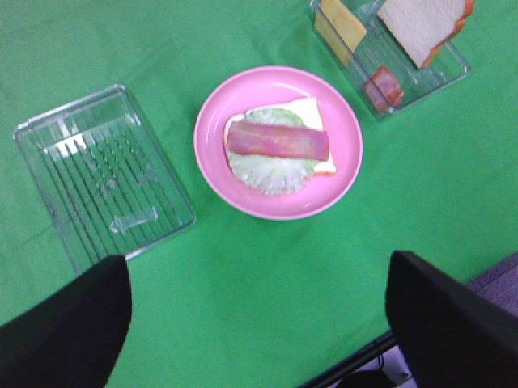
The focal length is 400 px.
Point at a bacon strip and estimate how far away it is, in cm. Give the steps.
Position in the image: (248, 137)
Edge pixels: (229, 136), (328, 144)
Span in the image = √((328 − 229)² + (144 − 136)²) = 99 px
True span ≈ 12.5 cm
Depth = focal length × true span / span in the image = 400 × 12.5 / 99 = 50.5 cm
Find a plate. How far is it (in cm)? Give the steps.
Position in the image: (267, 85)
Edge pixels: (194, 143), (362, 143)
Span in the image = 362 − 194 = 168 px
True span ≈ 21.1 cm
Depth = focal length × true span / span in the image = 400 × 21.1 / 168 = 50.2 cm
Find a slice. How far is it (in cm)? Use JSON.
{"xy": [422, 24], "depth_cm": 53.9}
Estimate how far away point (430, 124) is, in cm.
56.1
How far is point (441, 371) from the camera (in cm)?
9.1
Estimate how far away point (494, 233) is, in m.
0.523
